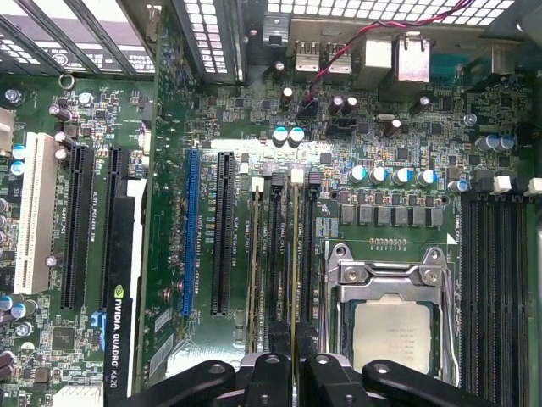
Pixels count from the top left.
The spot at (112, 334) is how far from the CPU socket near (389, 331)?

141 mm

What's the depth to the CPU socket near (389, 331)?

184 mm

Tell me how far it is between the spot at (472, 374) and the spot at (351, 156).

143 mm

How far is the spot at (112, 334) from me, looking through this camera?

119 mm

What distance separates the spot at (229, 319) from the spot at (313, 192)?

85 mm

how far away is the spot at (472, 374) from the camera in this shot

189 mm

